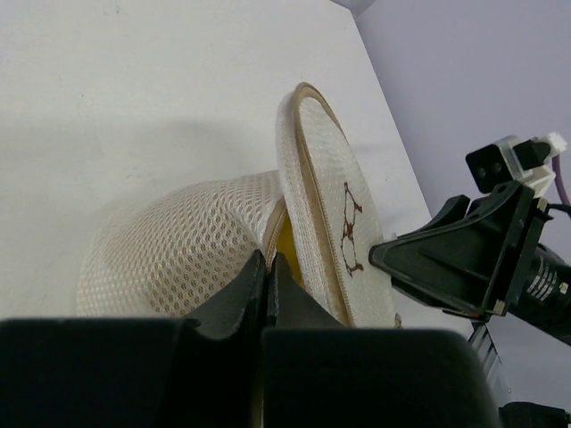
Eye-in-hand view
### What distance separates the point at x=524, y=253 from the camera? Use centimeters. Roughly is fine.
24

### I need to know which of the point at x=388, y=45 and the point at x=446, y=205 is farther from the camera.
point at x=388, y=45

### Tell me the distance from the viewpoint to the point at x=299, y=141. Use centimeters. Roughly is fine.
15

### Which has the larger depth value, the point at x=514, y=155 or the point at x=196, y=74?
point at x=196, y=74

